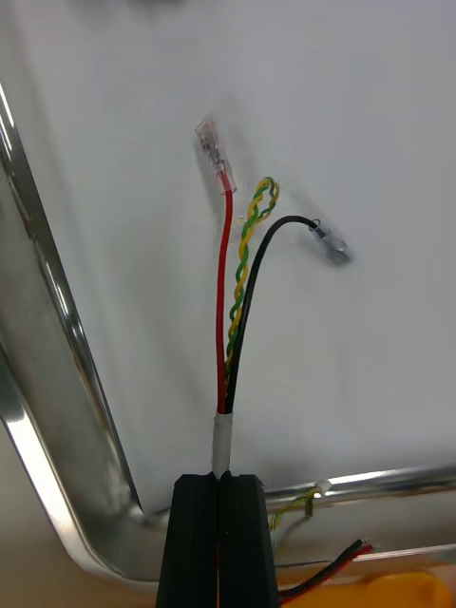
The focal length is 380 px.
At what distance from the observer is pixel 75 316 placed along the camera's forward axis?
14.2 centimetres

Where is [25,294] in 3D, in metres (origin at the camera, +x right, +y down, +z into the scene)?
(-0.065, -0.003, 0.125)

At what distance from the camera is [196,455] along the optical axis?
16.7cm

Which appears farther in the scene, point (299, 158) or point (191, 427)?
point (191, 427)

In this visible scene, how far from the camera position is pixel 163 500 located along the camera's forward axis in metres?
0.17

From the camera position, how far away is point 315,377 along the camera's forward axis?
15.4 cm

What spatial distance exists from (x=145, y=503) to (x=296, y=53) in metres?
0.19

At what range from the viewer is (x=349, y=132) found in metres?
0.12

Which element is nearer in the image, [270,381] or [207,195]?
[207,195]

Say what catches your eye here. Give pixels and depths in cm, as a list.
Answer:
- metal tray (57, 313): 13.8 cm

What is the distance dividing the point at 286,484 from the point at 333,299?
0.09 metres

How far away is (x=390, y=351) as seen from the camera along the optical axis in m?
0.15

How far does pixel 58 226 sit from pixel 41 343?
41 millimetres

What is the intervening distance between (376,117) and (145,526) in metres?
0.19

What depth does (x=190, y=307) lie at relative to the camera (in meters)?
0.14

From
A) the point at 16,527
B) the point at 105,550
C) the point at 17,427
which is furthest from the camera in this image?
the point at 16,527

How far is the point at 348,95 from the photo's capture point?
0.12 metres

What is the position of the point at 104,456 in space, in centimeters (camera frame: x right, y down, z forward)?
(-4.9, 6.5, 15.8)
